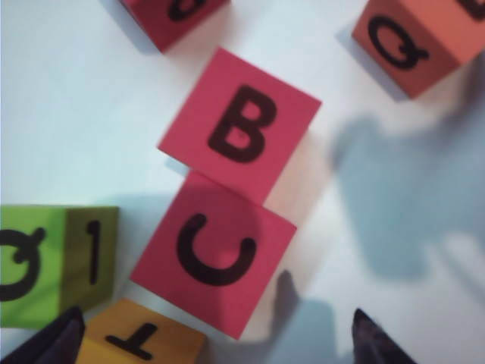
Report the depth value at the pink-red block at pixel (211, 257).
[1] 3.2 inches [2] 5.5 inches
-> [2] 5.5 inches
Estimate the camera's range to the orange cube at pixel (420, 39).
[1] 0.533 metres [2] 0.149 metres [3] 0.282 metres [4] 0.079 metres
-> [2] 0.149 metres
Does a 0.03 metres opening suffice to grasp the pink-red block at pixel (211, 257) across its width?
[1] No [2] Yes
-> [1] No
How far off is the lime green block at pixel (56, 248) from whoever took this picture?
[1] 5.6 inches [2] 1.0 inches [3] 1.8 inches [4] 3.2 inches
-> [1] 5.6 inches
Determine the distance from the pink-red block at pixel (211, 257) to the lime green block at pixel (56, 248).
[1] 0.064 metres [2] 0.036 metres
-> [1] 0.064 metres
